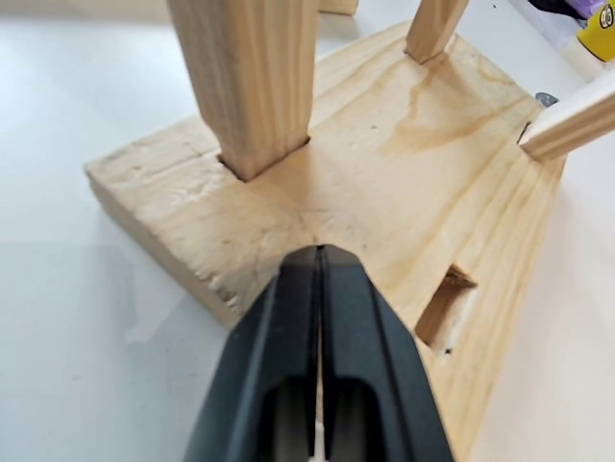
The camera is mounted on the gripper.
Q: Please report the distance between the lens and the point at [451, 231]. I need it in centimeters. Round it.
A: About 13 centimeters
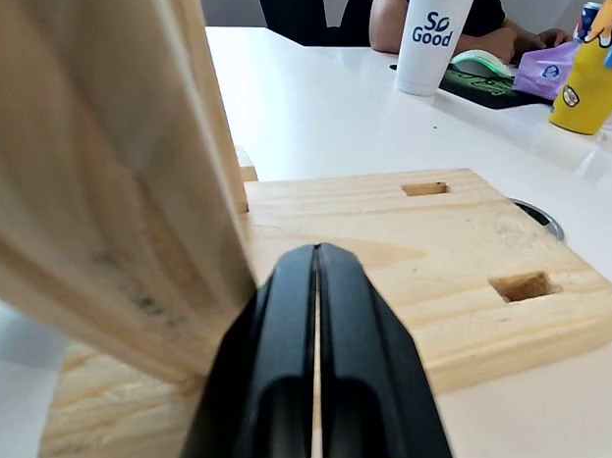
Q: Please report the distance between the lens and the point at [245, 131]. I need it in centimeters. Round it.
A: About 30 centimeters
